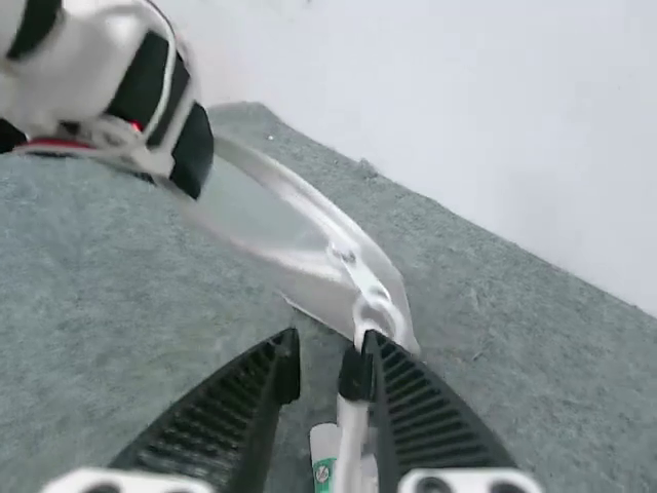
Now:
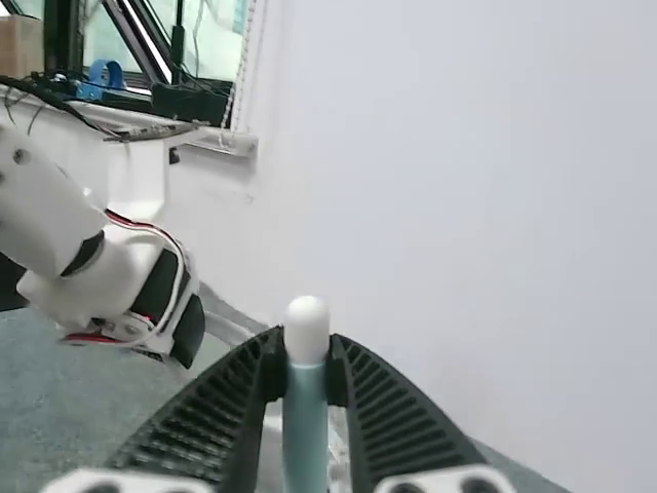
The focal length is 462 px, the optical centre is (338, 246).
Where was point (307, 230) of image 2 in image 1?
[380, 30]
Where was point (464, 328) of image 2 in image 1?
[577, 151]
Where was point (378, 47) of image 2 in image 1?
out of view
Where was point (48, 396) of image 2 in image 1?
[116, 226]
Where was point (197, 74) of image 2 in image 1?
out of view
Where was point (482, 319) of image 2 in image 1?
[604, 141]
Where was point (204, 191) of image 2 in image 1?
out of view
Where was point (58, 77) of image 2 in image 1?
out of view
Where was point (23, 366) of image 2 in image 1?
[87, 195]
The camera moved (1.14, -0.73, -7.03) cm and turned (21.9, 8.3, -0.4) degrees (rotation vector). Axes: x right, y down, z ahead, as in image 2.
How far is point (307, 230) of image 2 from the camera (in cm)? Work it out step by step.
In image 1: (380, 30)
Lens distortion: small
Corrected for the turn = (380, 30) rotated by (-21.9, -8.3, 0.4) degrees = (312, 221)
Disparity in y = 221 − 230 = -9 px, too small to triangulate
Depth ≈ 63.5 cm
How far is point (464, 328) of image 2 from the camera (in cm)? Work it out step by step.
In image 1: (577, 151)
Lens distortion: small
Corrected for the turn = (577, 151) rotated by (-21.9, -8.3, 0.4) degrees = (496, 332)
Disparity in x = 496 − 464 = 32 px
Pixels from centre = 496 − 338 = 158 px
Depth = (focal length × move right − pixels from centre × move ahead) ÷ disparity = (462 × 1.14 − 158 × (-7.03)) ÷ 32 = (526.68 − (-1110.74)) ÷ 32 = 1637.42 ÷ 32 = 51.2 cm
